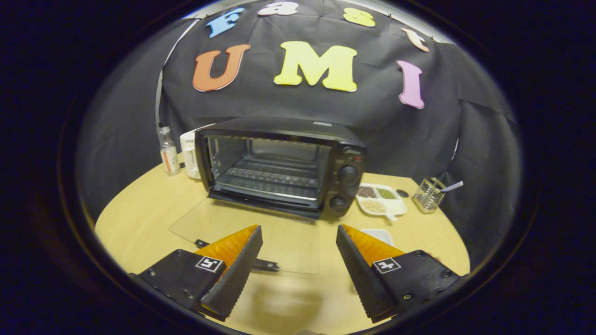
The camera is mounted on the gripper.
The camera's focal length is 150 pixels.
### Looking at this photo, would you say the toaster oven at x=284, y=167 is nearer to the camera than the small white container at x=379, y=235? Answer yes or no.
no

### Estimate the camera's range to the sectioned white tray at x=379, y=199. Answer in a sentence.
It's about 38.1 centimetres away.

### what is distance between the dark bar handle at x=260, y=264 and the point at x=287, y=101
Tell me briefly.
Roughly 63.2 centimetres.

